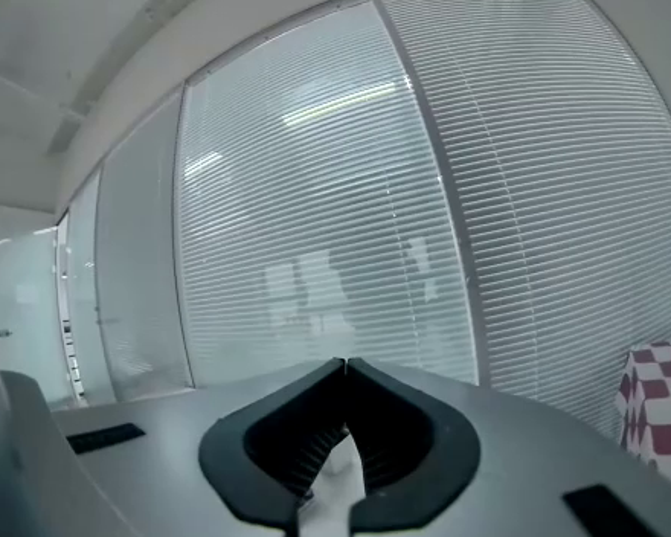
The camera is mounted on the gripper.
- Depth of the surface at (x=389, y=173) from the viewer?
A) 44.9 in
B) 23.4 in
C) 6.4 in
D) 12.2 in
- B
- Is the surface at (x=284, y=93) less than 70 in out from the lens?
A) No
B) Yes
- B
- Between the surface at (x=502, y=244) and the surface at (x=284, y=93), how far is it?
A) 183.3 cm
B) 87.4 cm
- B
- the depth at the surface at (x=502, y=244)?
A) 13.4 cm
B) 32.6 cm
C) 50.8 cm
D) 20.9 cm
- C
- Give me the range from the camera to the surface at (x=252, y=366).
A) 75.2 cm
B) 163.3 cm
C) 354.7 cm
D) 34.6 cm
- A
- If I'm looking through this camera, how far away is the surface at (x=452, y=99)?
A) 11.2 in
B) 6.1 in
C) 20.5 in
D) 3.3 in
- C
